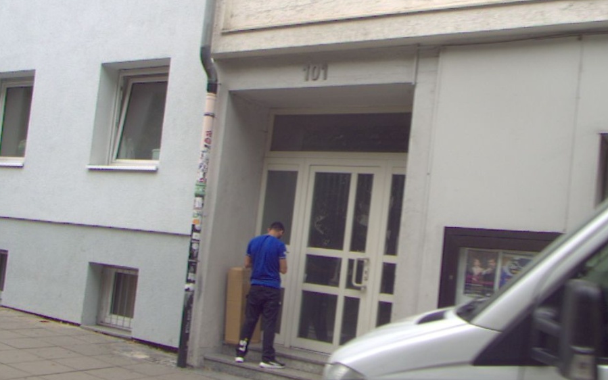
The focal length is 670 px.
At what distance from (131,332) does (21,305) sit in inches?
81.1

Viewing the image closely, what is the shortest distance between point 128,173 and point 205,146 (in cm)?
178

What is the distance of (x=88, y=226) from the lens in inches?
367

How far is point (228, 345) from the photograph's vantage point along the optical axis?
7.91 meters

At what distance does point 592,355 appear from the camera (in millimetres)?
2081

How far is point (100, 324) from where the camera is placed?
9354 millimetres

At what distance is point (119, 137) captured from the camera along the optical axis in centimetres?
978

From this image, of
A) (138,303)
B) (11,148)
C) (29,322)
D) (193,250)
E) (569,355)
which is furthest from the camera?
(11,148)

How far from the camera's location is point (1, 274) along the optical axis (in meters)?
11.1

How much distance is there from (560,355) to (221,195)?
5881mm

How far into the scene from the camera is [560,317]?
2.51 meters

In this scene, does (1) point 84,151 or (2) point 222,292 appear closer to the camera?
(2) point 222,292

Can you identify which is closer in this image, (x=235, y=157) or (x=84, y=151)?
(x=235, y=157)

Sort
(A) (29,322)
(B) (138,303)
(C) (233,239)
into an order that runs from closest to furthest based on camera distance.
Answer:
1. (C) (233,239)
2. (B) (138,303)
3. (A) (29,322)

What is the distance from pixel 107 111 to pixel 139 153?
0.77m

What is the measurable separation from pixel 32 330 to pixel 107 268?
1303 mm

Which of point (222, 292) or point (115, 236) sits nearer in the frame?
point (222, 292)

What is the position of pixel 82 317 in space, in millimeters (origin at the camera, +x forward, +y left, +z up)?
(9159, 3025, -1691)

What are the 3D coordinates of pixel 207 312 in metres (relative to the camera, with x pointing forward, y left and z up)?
(7.67, 1.11, -1.37)

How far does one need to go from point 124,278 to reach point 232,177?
2.52 meters

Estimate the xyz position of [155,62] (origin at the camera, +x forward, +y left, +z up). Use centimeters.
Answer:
(916, 197, 162)

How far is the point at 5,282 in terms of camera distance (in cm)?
1007

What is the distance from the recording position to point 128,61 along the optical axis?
932cm
